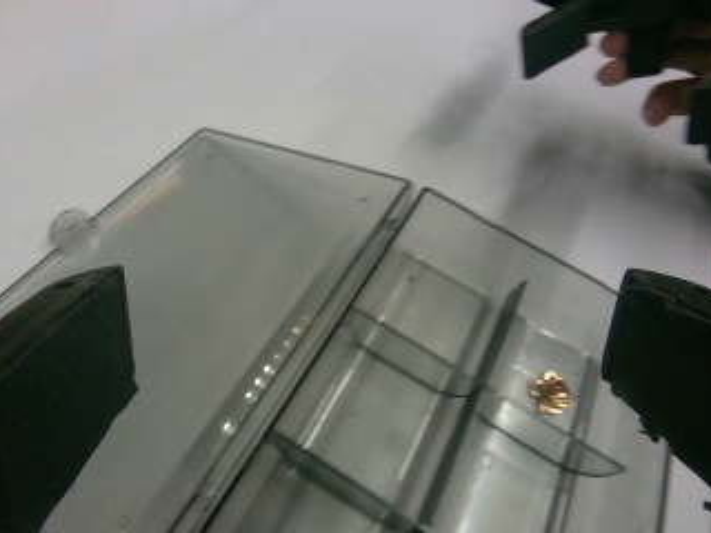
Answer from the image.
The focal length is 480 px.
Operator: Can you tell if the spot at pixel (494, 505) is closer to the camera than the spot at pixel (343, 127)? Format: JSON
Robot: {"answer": true}
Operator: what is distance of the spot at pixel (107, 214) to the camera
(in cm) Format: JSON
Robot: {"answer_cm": 22.3}
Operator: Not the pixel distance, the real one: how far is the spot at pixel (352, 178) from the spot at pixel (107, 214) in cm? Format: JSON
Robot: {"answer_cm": 12.9}
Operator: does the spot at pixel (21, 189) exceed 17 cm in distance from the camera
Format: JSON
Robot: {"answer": true}
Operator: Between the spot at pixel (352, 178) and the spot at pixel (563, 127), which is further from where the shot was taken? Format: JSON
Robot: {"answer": "spot at pixel (563, 127)"}
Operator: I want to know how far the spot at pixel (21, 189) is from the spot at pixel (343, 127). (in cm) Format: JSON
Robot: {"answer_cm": 17.6}
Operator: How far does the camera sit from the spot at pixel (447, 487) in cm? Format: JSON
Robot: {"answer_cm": 19.1}
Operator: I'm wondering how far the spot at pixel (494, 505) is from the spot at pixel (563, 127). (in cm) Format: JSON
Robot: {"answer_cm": 25.7}
